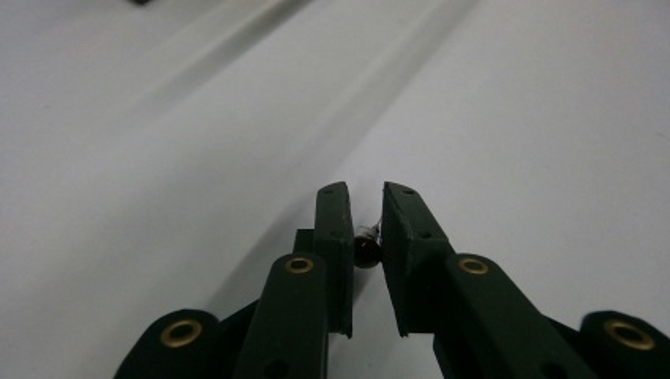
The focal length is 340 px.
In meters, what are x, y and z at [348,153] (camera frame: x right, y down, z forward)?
(0.005, -0.015, 0.143)

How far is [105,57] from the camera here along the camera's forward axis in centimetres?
14.6

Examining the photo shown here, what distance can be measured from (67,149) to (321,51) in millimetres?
114

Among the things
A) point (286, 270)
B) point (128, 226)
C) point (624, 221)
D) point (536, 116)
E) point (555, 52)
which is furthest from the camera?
point (555, 52)

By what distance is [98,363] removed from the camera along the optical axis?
0.099 m

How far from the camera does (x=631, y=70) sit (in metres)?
0.192

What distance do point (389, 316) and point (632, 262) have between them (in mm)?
105

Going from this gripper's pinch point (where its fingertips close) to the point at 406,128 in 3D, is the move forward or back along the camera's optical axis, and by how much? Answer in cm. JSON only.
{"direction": "forward", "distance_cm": 3.9}

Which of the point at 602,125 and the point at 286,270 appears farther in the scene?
the point at 602,125

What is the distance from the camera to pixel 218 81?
149mm

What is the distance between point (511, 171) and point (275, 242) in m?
0.106

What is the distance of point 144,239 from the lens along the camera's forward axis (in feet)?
0.382

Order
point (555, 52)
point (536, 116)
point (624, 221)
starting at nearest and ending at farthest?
1. point (624, 221)
2. point (536, 116)
3. point (555, 52)

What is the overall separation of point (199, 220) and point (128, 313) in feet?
0.117

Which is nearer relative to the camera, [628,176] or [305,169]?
[305,169]

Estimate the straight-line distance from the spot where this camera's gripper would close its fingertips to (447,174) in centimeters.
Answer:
5.1

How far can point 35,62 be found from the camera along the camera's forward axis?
0.140 metres

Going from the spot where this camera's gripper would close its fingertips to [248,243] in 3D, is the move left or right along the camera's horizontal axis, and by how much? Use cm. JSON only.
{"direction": "left", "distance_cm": 4.0}

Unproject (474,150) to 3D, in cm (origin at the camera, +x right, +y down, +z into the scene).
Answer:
(6.2, -1.7, 15.2)

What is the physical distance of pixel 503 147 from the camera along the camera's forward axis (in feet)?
0.510

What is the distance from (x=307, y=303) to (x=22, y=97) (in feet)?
0.487

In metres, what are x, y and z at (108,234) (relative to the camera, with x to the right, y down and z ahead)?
(-0.077, 0.015, 0.115)

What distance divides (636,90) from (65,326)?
0.275 m

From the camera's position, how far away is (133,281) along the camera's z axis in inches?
4.34

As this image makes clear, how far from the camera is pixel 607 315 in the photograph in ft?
0.192

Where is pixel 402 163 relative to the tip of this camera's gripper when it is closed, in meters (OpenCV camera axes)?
(0.019, -0.019, 0.031)

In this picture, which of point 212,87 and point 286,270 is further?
point 212,87
